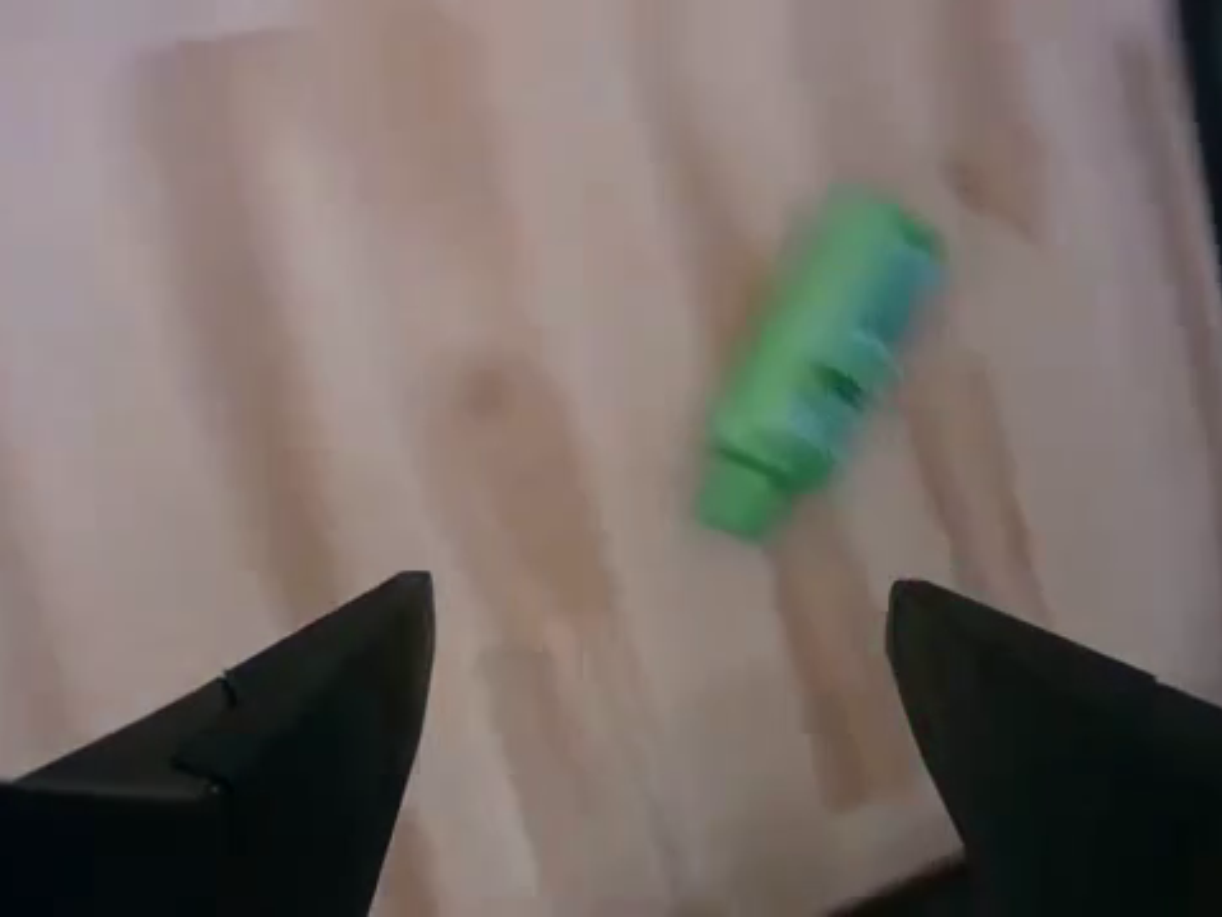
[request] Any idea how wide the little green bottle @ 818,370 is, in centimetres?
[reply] It's about 3.7 cm across.
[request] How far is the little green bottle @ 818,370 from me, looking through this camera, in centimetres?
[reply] It's 21.2 cm away.
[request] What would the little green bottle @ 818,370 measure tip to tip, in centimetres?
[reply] It's about 9.8 cm long.
